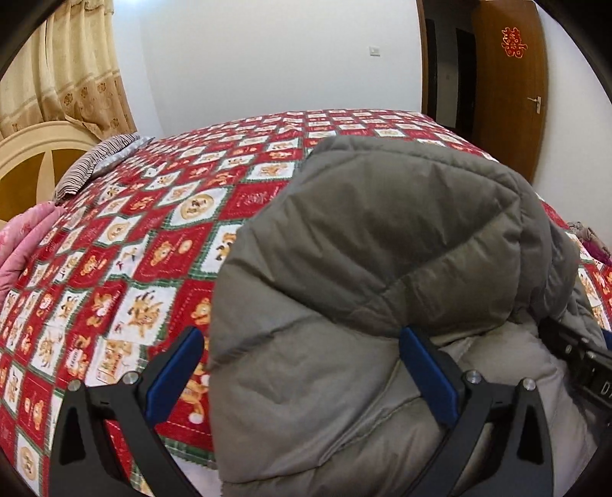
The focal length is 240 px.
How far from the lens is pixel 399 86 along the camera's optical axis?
4.852 ft

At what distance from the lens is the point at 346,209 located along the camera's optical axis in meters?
0.090

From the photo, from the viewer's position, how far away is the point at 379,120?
2.302ft

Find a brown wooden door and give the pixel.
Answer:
(508, 77)

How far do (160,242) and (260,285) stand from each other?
25.4 cm

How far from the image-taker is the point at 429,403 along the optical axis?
0.066 meters

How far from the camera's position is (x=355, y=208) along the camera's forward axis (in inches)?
3.51

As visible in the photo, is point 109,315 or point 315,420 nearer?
point 315,420

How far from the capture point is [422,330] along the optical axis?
0.322 ft

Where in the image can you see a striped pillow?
(83, 167)

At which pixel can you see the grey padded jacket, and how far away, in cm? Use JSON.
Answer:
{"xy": [375, 275], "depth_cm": 9.4}

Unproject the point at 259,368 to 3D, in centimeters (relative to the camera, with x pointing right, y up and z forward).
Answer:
(-1.5, -4.1, 8.3)

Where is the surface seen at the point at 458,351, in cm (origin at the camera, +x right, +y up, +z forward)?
(7.7, -4.4, 8.8)

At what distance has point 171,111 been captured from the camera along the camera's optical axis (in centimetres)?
166.4

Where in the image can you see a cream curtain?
[69, 77]

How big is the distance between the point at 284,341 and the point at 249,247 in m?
0.042

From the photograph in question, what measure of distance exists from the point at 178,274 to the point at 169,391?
0.619 ft

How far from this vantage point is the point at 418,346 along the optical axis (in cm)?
8.4

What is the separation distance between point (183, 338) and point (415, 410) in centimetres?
10.2

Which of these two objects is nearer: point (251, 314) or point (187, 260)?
point (251, 314)
